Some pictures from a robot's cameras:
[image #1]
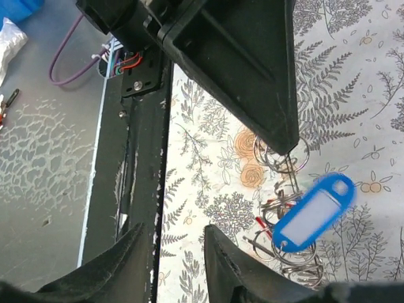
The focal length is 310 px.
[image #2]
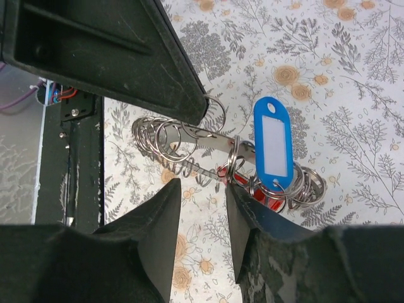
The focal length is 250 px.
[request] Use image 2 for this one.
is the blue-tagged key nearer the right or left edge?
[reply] right
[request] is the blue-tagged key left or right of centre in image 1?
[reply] right
